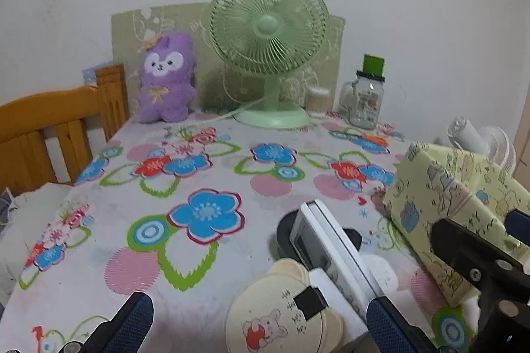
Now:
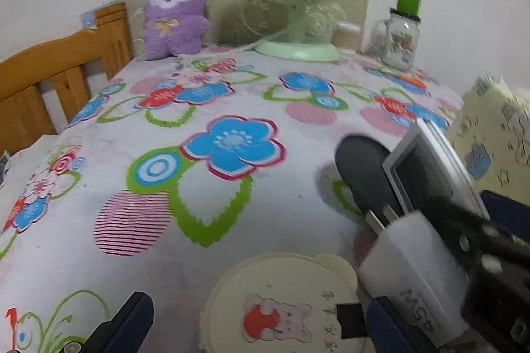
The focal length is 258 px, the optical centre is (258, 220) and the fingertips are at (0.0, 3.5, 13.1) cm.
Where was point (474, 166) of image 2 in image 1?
[407, 221]
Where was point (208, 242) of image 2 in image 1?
[185, 288]
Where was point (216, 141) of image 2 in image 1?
[194, 212]
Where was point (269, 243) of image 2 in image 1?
[226, 290]
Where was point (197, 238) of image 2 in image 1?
[178, 285]
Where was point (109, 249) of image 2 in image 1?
[116, 289]
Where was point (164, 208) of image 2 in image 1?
[155, 263]
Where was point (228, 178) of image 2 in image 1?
[201, 243]
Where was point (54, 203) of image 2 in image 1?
[69, 251]
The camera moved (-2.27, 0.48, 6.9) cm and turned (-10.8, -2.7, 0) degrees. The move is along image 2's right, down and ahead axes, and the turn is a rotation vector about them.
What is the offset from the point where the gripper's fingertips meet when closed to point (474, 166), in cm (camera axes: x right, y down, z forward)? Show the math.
Match in image 1: (407, 221)
Lens distortion: too large to triangulate
Depth by eye ~ 17.0 cm
Right of the camera ~ 19.8 cm
Down from the camera ~ -5.0 cm
From the fingertips = (right, down, depth) - fingertips = (19.8, -5.0, 17.0) - (0.0, 3.5, 13.1) = (19.8, -8.5, 3.9) cm
Between the fingers? no
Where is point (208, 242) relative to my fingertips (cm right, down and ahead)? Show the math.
Match in image 1: (185, 288)
Lens distortion: small
Without the rotation = (185, 288) rotated by (10.8, 2.7, 0) degrees = (200, 237)
Disparity in x = 200 - 208 = -8 px, too small to triangulate
Depth by eye ~ 14.3 cm
Right of the camera = (x - centre x) * depth / focal length = (208 - 258) * 14.3 / 258 = -2.8 cm
Down from the camera = (y - centre y) * depth / focal length = (242 - 220) * 14.3 / 258 = 1.2 cm
From the fingertips = (right, down, depth) - fingertips = (-2.8, 1.2, 14.3) - (0.0, 3.5, 13.1) = (-2.8, -2.3, 1.2) cm
Between the fingers? no
